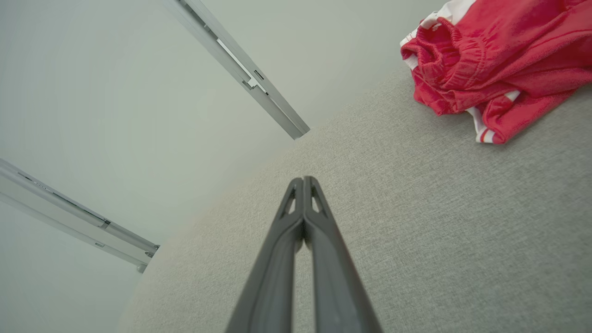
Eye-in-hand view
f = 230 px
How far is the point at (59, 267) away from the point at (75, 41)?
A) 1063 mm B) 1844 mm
A

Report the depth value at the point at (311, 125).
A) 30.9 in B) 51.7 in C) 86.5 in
A

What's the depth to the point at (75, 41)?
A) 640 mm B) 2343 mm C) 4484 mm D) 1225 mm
A

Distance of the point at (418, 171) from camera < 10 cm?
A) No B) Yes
A

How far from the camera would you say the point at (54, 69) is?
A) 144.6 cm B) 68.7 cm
B

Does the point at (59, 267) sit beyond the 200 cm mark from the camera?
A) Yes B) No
B

